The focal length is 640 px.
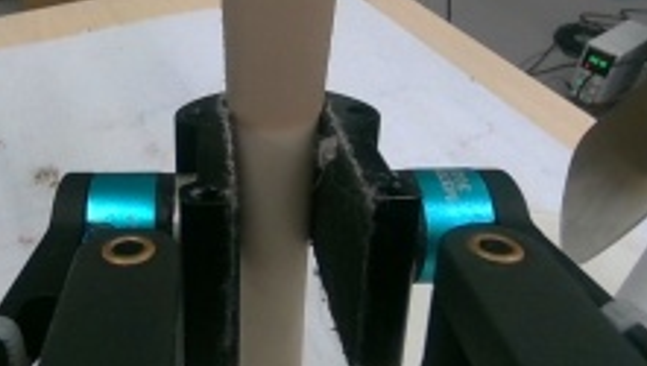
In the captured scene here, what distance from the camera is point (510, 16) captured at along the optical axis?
2.06 m

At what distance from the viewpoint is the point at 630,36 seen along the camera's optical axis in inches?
64.92

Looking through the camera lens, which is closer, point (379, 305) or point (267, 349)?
point (379, 305)

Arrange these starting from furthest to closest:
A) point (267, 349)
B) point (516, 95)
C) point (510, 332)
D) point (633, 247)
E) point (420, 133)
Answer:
point (516, 95)
point (420, 133)
point (633, 247)
point (267, 349)
point (510, 332)

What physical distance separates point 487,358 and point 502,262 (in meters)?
0.01

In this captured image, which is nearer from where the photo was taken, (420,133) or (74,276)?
(74,276)

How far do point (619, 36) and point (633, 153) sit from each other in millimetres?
1554

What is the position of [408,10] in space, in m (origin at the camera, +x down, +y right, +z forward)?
(-0.170, 0.081, 0.636)

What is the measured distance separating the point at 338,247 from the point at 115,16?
0.55 m

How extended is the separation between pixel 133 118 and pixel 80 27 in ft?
0.55

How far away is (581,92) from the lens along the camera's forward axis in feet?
5.47

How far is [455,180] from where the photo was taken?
8.1 centimetres

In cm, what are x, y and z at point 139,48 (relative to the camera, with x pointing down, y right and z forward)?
(-11.4, -15.6, 51.6)

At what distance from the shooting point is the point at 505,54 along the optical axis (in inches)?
74.31

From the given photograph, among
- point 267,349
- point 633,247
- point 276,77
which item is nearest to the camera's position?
point 276,77

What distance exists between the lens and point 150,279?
0.06m

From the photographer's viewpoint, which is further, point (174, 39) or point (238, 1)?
point (174, 39)

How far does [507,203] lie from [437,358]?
0.02 m

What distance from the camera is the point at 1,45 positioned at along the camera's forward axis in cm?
51.9

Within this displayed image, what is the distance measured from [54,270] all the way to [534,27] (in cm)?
210.7

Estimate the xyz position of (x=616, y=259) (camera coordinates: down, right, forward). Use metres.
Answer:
(0.040, 0.155, 0.382)

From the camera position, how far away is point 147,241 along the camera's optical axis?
0.219 ft

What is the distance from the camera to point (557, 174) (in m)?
0.45
